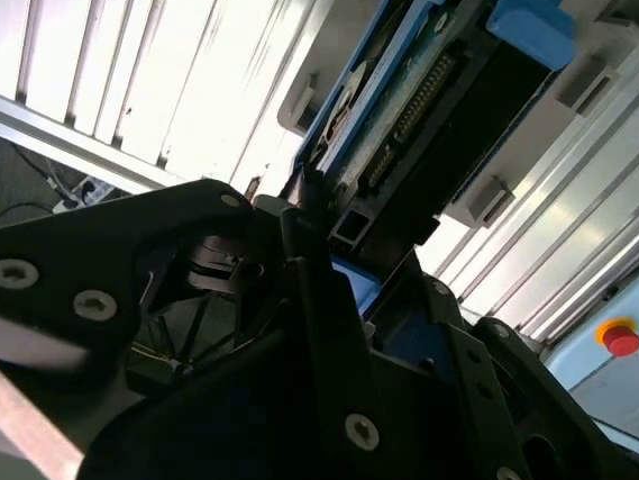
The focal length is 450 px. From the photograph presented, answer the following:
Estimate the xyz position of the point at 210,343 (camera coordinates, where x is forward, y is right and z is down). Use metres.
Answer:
(1.381, -0.338, 0.321)

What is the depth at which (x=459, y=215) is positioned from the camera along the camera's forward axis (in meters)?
0.398

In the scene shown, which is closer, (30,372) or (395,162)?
(30,372)

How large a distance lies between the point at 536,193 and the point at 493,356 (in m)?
0.329

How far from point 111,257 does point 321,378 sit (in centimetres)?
4.2

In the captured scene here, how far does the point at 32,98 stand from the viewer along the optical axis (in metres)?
0.360

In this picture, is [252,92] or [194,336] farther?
[194,336]

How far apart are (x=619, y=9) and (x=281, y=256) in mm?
331

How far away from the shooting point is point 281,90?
354 millimetres

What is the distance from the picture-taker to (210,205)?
0.338 ft

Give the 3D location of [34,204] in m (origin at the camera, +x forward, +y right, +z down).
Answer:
(1.351, -0.874, -0.110)

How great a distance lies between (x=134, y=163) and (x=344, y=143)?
0.970ft

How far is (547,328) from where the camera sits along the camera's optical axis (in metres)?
0.478

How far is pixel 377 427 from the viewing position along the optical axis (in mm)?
67

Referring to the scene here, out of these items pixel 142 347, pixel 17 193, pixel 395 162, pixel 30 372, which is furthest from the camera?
pixel 142 347

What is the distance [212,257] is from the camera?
0.104m

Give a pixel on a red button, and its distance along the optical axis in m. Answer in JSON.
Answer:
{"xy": [620, 338], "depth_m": 0.414}

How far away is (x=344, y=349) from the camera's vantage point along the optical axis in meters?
0.079
